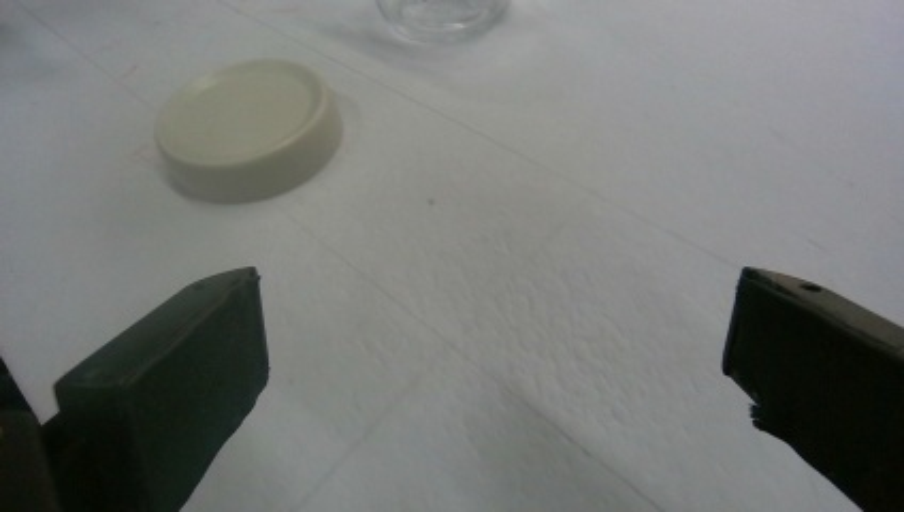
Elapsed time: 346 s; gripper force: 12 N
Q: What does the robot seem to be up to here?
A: Possibly approaching tabletop objects to grasp
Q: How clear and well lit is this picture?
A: It is a bit soft and grainy, with dull, greyish lighting.
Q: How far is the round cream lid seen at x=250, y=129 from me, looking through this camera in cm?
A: about 20.9 centimetres
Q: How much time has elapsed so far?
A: The elapsed time is 346 s.
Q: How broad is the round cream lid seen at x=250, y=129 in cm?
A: about 7.9 centimetres
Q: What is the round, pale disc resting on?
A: It is resting on a white, creased surface.
